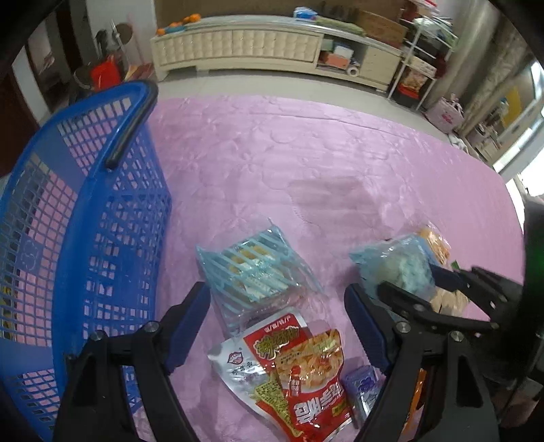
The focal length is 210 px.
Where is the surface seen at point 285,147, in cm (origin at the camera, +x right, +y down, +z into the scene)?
(1.3, -10.5, 25.5)

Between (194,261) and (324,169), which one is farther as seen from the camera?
(324,169)

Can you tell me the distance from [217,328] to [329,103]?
4.124 ft

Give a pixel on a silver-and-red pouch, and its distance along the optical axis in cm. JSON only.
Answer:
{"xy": [245, 360], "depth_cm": 14.4}

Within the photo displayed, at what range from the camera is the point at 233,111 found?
0.279 metres

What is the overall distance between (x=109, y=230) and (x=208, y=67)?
58.01 inches

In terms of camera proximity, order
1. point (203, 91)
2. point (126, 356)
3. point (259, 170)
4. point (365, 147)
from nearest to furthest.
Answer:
point (126, 356), point (259, 170), point (365, 147), point (203, 91)

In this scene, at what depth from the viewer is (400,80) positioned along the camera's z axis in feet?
3.344

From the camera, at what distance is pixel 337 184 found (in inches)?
9.37

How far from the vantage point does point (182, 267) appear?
183 millimetres

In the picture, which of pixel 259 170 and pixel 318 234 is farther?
pixel 259 170

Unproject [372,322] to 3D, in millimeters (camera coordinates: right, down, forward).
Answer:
(40, 39, 74)

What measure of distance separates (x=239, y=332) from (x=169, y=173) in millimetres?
195

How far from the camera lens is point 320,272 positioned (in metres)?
0.194

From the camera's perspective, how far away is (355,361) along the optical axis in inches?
6.28

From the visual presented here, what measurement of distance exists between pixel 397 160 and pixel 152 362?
355mm

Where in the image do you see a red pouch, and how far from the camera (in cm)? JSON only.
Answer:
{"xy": [313, 377], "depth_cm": 13.6}

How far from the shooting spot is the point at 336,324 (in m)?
0.174

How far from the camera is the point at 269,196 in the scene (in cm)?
22.3
